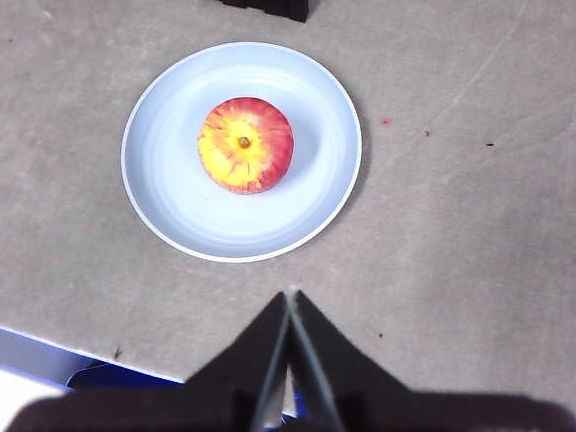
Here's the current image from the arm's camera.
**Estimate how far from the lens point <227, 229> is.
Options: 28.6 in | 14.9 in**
14.9 in

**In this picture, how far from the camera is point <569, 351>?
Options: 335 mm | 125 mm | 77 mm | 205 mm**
335 mm

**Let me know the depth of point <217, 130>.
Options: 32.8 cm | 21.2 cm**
32.8 cm

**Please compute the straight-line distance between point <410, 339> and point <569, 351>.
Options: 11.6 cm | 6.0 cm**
11.6 cm

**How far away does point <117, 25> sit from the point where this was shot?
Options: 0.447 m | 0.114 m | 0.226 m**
0.447 m

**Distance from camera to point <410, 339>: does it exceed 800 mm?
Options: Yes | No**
No

